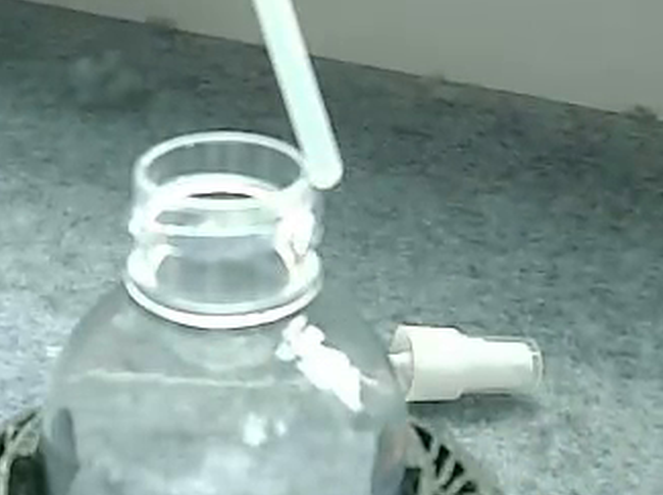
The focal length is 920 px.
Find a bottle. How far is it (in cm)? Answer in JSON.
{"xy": [225, 430], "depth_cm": 9.8}
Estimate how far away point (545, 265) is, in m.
0.337
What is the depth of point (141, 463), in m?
0.101
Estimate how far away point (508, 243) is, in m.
0.348
